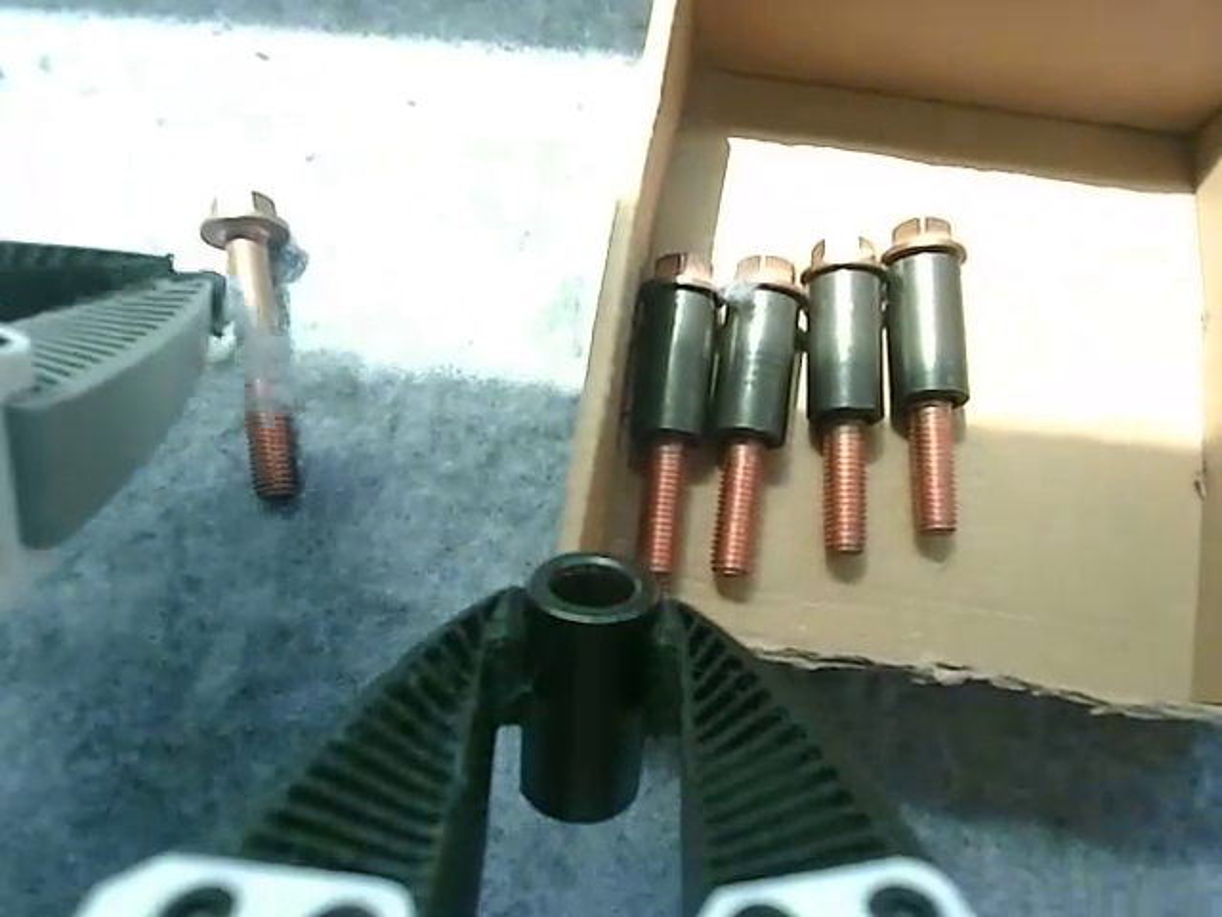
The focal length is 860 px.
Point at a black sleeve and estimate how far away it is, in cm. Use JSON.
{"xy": [585, 688], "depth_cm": 11.2}
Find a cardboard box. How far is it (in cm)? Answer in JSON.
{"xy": [631, 287], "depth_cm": 18.0}
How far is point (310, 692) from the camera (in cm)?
19.3
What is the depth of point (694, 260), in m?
0.200
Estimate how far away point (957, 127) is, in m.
0.230
